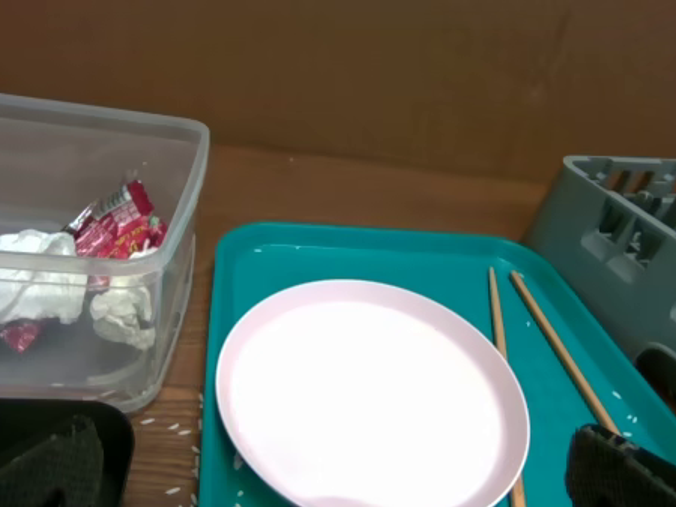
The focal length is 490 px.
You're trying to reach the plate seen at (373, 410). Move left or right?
Confirmed: right.

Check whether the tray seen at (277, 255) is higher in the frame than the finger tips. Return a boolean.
True.

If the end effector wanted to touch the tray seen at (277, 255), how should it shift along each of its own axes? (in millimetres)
Move 51 mm to the left, 99 mm down and 309 mm forward.

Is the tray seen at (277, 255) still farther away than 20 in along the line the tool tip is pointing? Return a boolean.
false

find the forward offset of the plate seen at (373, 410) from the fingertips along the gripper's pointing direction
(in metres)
The plate seen at (373, 410) is 0.159 m ahead.

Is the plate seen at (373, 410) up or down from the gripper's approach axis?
It's down.

